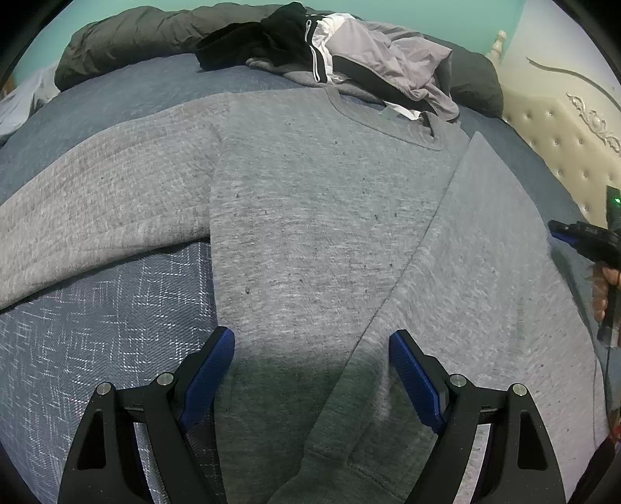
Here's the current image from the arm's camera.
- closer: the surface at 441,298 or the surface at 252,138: surface at 441,298
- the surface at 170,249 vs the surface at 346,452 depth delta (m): 0.04
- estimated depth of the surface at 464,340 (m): 0.12
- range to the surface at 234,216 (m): 0.12
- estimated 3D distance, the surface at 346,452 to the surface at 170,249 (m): 0.13
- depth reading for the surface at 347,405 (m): 0.09
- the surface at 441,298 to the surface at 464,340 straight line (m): 0.03
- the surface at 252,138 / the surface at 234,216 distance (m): 0.09
